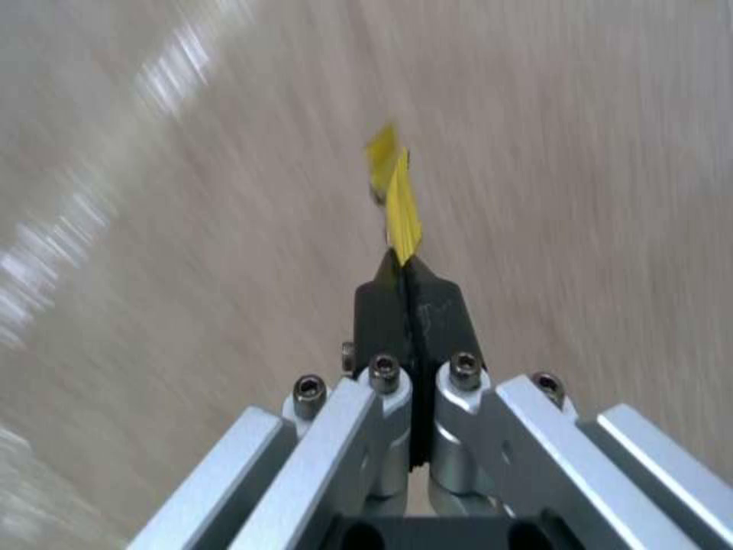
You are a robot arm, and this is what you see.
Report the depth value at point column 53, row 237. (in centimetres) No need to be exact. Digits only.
28

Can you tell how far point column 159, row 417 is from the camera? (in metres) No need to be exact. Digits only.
0.24

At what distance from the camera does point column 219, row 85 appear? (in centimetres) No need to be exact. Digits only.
33

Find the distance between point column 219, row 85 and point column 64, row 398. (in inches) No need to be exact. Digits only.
9

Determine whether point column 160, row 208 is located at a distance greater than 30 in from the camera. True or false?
False

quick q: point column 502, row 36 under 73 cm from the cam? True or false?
True

